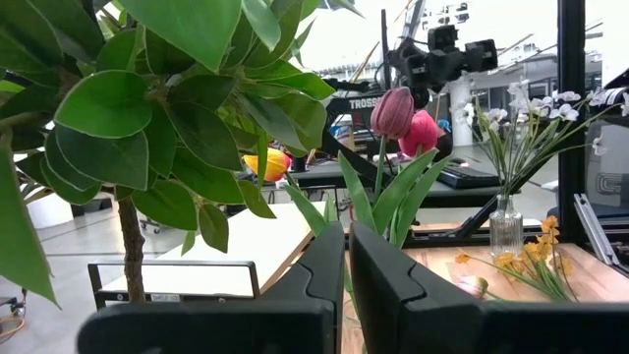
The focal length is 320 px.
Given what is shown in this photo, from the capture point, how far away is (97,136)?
7.4 centimetres

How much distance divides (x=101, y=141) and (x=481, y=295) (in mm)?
564

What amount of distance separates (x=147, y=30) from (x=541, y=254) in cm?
67.5

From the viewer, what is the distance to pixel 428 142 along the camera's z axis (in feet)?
0.972

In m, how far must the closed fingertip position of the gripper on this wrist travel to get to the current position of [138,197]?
0.079

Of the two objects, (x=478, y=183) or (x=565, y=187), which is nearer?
(x=565, y=187)

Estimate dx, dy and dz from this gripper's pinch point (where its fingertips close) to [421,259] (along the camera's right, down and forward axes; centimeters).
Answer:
(21.5, 15.3, 57.7)

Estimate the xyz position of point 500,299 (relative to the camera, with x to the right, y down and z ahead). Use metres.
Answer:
(0.290, 0.189, 0.498)

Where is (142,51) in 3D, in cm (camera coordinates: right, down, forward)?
(-5.1, -3.7, 9.1)

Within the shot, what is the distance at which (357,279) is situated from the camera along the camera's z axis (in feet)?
0.289

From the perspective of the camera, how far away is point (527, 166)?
0.637 meters

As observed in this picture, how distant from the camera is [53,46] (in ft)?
0.261

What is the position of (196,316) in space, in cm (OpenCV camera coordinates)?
(-1.3, 1.5, 3.4)

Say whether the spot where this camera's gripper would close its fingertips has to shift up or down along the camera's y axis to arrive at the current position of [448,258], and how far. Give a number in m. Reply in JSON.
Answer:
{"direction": "down", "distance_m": 0.148}

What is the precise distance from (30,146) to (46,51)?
3.6 cm

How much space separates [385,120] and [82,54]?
23.6cm

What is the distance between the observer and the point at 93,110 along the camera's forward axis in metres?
0.074

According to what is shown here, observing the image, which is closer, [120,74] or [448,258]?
[120,74]

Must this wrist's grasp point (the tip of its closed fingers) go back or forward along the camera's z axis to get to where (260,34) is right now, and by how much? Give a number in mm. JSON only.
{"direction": "back", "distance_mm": 31}

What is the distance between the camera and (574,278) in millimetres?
525

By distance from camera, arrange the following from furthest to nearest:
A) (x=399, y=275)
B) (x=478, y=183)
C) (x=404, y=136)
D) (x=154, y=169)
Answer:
1. (x=478, y=183)
2. (x=404, y=136)
3. (x=154, y=169)
4. (x=399, y=275)

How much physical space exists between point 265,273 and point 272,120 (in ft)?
0.894

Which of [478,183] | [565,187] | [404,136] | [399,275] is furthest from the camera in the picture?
[478,183]

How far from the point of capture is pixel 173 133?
0.327 ft

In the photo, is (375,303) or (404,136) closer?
(375,303)

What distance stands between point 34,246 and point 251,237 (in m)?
0.412

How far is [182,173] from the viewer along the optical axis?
0.108 m
